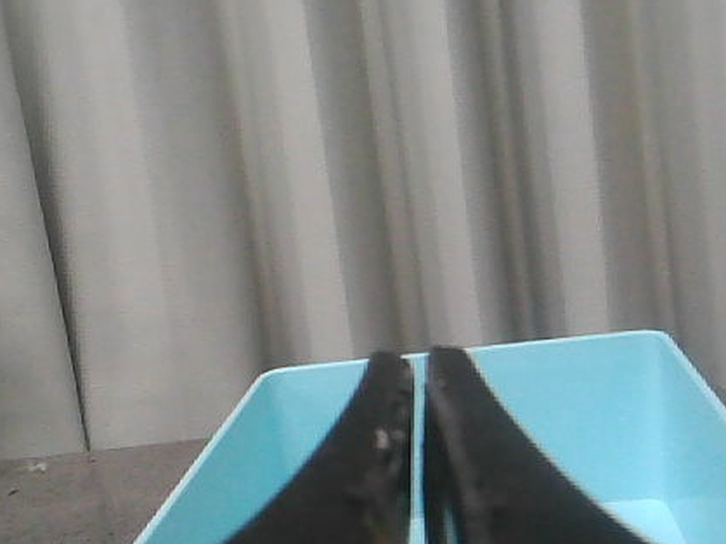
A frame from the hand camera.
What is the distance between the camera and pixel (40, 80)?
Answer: 0.697 m
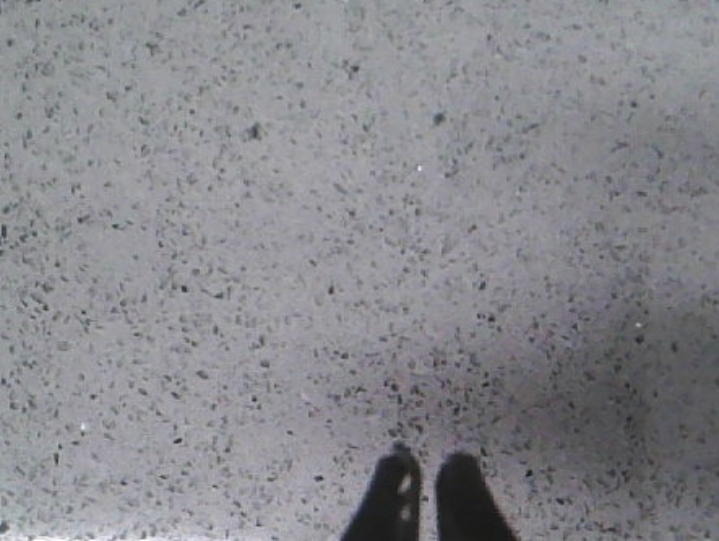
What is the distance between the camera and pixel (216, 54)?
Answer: 0.271 m
